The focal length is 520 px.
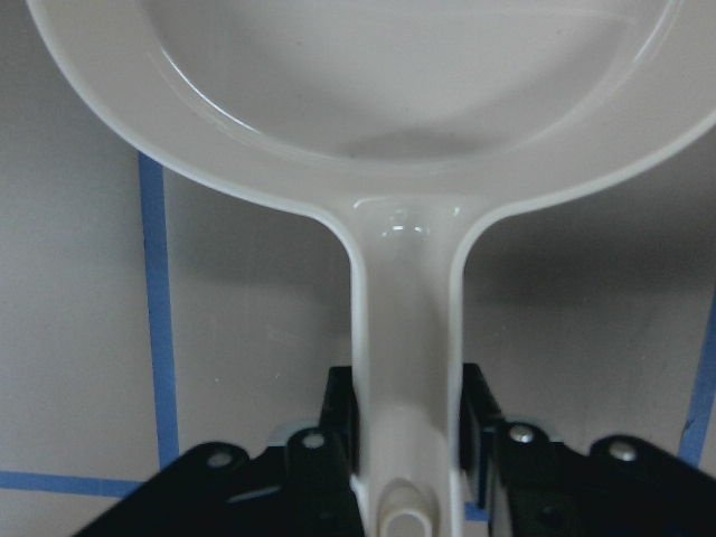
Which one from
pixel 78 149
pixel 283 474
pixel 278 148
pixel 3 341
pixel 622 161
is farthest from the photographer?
pixel 3 341

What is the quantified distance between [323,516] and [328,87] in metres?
0.15

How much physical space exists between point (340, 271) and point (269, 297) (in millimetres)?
33

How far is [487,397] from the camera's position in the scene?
13.4 centimetres

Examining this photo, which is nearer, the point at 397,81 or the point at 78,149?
the point at 397,81

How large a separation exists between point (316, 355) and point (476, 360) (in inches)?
2.72

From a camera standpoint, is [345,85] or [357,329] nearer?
[357,329]

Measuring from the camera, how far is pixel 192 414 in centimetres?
23.7

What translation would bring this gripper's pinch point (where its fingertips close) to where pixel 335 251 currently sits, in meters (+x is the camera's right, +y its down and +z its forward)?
(-0.025, -0.045, 0.057)

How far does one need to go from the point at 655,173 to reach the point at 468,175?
0.282ft

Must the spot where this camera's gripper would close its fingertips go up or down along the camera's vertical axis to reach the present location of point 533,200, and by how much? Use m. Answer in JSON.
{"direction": "up", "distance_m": 0.056}

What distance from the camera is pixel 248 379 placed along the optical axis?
0.23m

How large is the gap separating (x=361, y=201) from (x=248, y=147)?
0.06 m

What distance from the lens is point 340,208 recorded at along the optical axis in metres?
0.15

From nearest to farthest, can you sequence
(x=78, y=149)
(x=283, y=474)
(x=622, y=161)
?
(x=283, y=474), (x=622, y=161), (x=78, y=149)

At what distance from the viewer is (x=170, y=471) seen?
0.328 ft

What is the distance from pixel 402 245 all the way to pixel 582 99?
9.0 cm

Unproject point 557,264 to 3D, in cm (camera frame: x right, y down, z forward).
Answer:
(7.8, -0.1, 21.4)

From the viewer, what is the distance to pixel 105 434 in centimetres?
24.1

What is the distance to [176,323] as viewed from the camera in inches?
8.92

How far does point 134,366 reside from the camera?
23.2 cm

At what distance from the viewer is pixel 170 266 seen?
220mm

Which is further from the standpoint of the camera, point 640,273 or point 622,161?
point 640,273

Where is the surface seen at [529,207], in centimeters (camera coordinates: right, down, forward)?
(4.3, -1.6, 13.7)

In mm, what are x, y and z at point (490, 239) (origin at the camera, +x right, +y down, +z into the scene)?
(50, -11, 213)

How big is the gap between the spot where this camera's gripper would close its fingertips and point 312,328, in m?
0.07

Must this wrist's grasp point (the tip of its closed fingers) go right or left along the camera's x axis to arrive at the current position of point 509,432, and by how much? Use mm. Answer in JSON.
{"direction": "right", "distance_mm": 20}
